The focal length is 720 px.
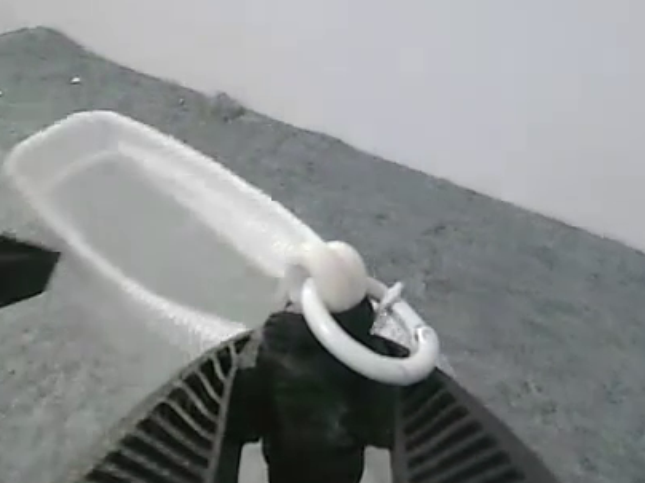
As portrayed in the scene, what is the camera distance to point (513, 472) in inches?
3.60

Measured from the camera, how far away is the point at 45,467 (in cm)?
35.0

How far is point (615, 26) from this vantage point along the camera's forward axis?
16.47 inches

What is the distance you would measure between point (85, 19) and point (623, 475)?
1.962 ft

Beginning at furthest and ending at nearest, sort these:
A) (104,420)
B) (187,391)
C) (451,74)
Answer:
(451,74)
(104,420)
(187,391)

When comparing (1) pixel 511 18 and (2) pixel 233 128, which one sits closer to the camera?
(1) pixel 511 18

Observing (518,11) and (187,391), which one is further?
(518,11)

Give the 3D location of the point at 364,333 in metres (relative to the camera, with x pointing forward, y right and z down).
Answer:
(0.121, 0.007, 0.015)

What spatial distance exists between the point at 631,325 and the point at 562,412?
3.19 inches

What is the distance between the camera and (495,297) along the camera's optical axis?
43.0cm

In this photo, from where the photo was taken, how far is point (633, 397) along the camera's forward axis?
37.6 cm

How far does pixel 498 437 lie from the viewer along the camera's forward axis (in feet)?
0.321

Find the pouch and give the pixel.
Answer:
(149, 217)

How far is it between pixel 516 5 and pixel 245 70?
250 mm

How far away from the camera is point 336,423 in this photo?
0.383 feet

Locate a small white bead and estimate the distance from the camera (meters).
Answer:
(336, 274), 0.121 meters

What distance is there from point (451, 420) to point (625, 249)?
40.2cm

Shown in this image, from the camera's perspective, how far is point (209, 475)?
0.097 meters

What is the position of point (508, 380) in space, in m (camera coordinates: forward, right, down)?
(0.385, 0.099, 0.074)
